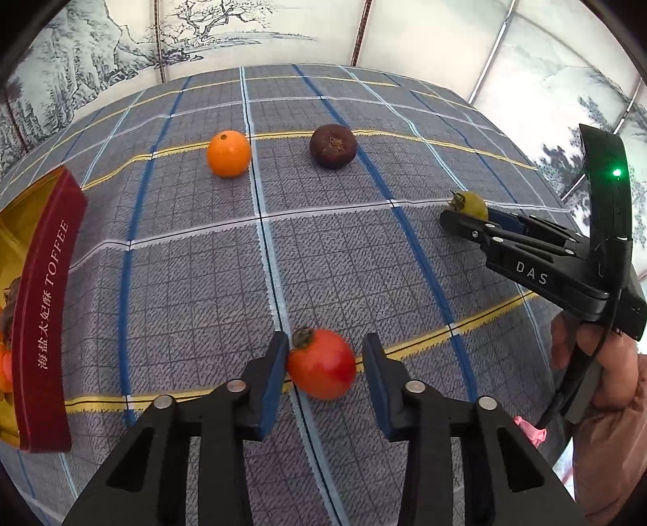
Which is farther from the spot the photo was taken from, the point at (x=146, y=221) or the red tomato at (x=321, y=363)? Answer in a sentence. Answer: My answer is the point at (x=146, y=221).
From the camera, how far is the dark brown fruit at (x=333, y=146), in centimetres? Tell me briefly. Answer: Around 18.8 centimetres.
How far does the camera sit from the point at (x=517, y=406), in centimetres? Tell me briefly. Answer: 12.4 centimetres from the camera.
